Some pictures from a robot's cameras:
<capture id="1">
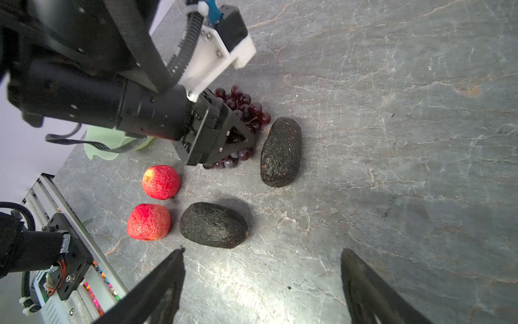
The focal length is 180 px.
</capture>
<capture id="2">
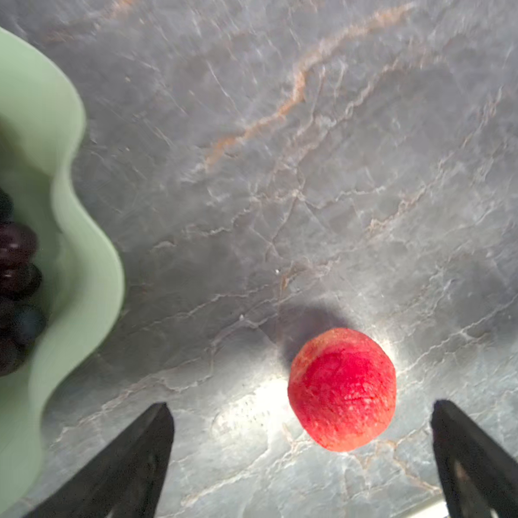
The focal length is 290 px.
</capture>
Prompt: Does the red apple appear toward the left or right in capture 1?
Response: left

